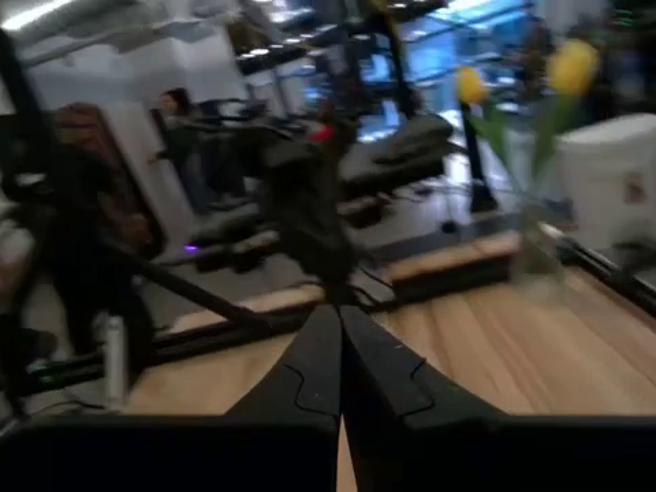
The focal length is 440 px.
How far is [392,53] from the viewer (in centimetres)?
127.7

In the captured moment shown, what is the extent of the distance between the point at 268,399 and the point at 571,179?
2.734 m

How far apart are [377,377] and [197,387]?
650 millimetres

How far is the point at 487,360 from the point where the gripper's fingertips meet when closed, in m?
0.492

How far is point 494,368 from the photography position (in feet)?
1.747

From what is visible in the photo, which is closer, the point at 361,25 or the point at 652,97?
the point at 361,25

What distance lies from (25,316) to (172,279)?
0.304 m

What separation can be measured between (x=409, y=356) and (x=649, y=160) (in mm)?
2711

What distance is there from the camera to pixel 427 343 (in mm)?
613

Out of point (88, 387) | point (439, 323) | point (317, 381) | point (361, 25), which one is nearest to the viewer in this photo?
point (317, 381)

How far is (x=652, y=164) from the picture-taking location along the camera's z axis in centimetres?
227.8

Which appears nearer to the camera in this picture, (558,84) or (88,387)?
(558,84)

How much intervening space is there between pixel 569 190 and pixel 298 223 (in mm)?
2462

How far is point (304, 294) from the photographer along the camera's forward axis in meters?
0.833

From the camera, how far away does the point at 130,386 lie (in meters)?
0.704

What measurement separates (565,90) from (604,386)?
316 millimetres

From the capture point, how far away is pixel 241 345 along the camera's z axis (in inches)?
29.34

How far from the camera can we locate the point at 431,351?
0.595 metres

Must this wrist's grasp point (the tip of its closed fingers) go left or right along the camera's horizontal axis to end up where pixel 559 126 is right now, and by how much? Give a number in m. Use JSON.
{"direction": "right", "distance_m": 0.270}

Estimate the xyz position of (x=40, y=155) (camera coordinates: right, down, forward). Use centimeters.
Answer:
(-43.3, -13.6, 63.5)

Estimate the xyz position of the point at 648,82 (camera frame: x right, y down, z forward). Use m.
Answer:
(2.891, -1.479, 4.203)

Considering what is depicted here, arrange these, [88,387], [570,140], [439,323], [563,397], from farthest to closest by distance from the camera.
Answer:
[570,140]
[88,387]
[439,323]
[563,397]

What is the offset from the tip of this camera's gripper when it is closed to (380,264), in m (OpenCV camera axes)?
(0.090, 0.015, 0.702)

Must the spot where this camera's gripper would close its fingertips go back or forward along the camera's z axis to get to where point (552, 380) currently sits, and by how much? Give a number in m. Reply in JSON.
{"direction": "forward", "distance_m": 0.381}

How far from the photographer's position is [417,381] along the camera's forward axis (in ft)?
0.224

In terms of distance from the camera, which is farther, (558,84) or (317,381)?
(558,84)

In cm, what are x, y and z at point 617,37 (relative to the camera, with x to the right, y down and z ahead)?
(261.4, -189.3, 419.7)
